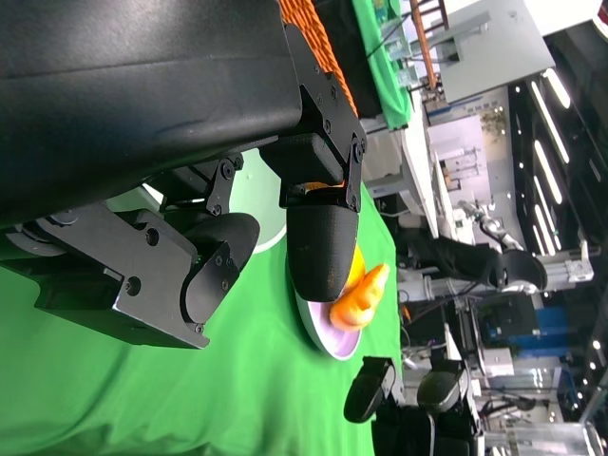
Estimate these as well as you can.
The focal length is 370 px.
The actual distance between the surface at column 530, row 105 and the surface at column 155, row 104 is close to 5592 mm.
Looking at the surface at column 326, row 347 and the surface at column 159, row 429, what sits nearer the lens is the surface at column 159, row 429.
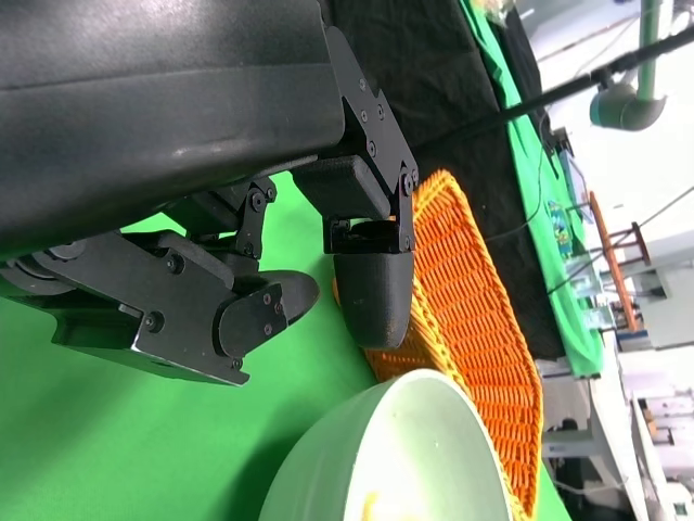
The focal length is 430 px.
The actual distance between the surface at column 512, row 37 and the surface at column 403, row 78 is close to 388 mm.
Looking at the surface at column 127, row 328 and the surface at column 629, row 249, what sits nearer the lens is the surface at column 127, row 328.
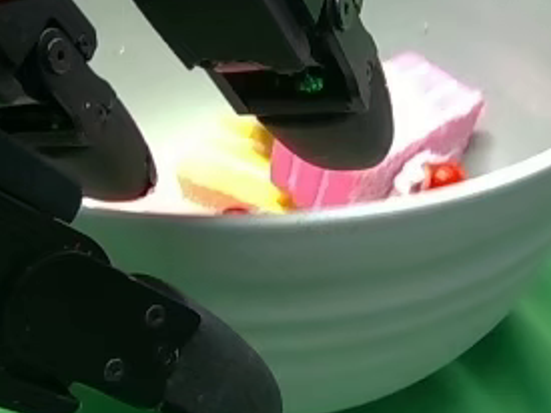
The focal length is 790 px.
The actual distance between the surface at column 497, row 201 and the surface at column 543, row 169 is close to 13 mm.
Looking at the surface at column 431, row 217 and the surface at column 469, row 331, what sits nearer the lens is the surface at column 431, row 217.
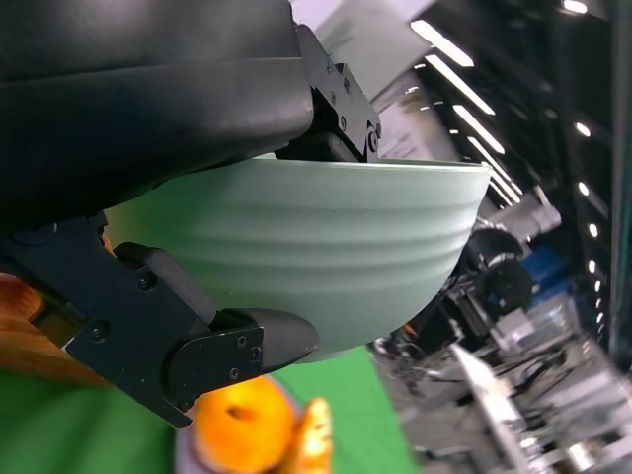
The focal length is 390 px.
The actual distance between the surface at column 592, row 249 and the surface at column 360, row 239 is close to 5542 mm.
Looking at the surface at column 586, row 283 and the surface at column 328, row 92, what sits nearer the lens is the surface at column 328, row 92.
